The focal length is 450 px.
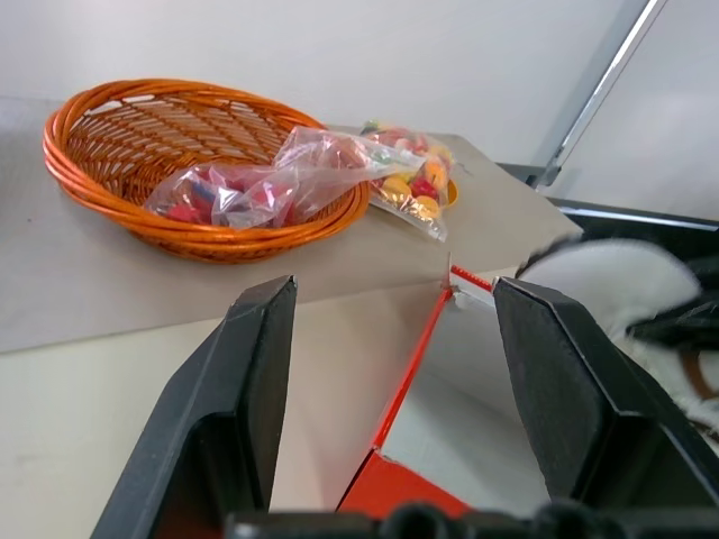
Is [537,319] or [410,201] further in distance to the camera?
[410,201]

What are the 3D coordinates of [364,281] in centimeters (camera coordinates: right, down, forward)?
(0.6, 1.1, 41.6)

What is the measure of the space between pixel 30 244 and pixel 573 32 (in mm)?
911

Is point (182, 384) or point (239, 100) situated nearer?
point (182, 384)

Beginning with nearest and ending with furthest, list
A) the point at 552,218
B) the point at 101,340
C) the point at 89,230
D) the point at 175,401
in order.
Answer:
the point at 175,401
the point at 101,340
the point at 89,230
the point at 552,218

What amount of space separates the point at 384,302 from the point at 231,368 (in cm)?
33.7

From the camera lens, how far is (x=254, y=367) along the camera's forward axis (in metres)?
0.065

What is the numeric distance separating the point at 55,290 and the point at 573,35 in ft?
3.014

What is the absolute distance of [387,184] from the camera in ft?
1.619

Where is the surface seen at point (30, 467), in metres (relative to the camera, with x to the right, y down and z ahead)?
(-0.159, 0.097, 0.214)

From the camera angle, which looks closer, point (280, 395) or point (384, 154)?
point (280, 395)

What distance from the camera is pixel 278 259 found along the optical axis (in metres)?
0.404

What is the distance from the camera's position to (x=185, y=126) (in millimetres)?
465

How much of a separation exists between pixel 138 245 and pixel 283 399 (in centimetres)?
32.9

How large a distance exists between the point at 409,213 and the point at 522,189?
14.06 inches

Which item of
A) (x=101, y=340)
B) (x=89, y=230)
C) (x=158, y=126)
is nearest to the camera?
(x=101, y=340)

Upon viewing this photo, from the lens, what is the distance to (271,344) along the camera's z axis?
0.074 meters

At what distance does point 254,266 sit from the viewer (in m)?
0.387

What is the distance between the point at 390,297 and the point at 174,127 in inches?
11.18

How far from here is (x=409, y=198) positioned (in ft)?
1.625

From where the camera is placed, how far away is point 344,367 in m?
0.324

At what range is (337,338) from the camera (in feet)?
1.135

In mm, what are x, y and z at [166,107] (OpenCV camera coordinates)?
(-195, -166, 451)
